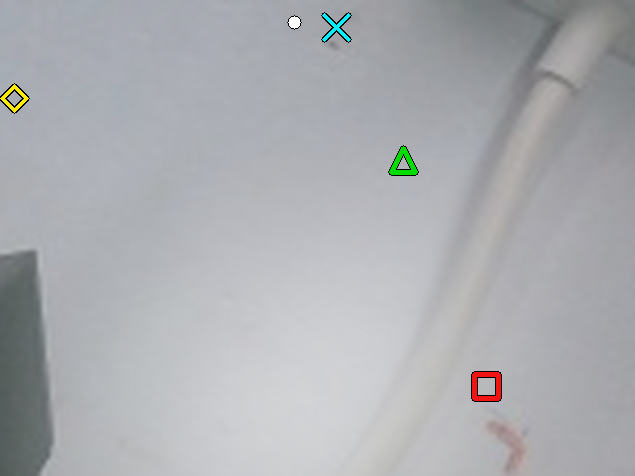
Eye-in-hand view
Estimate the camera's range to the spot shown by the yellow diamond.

That's 21.0 centimetres.

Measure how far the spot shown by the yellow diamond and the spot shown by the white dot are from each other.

Around 6.7 centimetres, point to point.

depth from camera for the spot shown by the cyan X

Roughly 20.5 centimetres from the viewpoint.

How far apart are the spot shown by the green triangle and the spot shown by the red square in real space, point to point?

About 5.1 centimetres.

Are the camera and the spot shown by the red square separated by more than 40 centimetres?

No.

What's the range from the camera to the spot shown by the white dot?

20.6 centimetres or so.

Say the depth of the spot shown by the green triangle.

About 19.7 centimetres from the camera.

